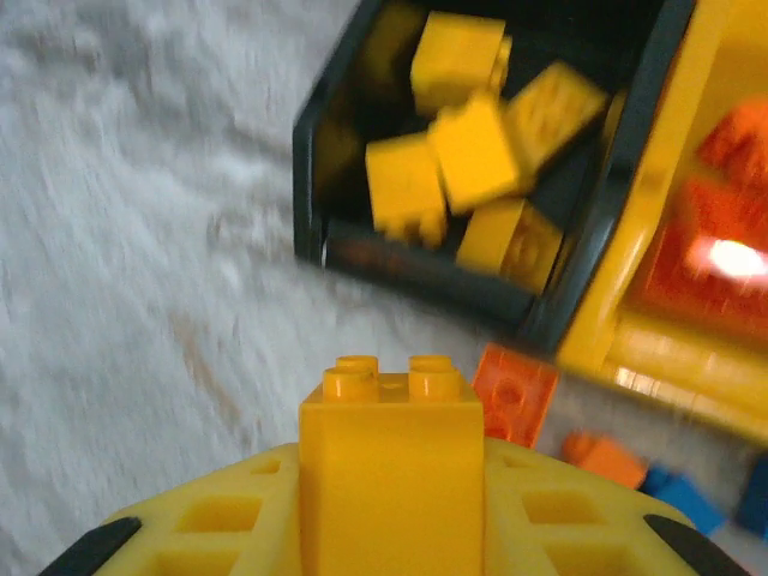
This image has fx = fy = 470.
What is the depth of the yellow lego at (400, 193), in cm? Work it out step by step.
Actual size ≈ 3.1 cm
Edges: (371, 197), (440, 188)
Size in pixels = √((440 − 371)² + (197 − 188)²) = 70 px
Distance = focal length × actual size ÷ size in pixels = 470 × 3.1 ÷ 70 = 20.8 cm
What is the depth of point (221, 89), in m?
0.29
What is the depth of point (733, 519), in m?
0.19
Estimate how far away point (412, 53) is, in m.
0.23
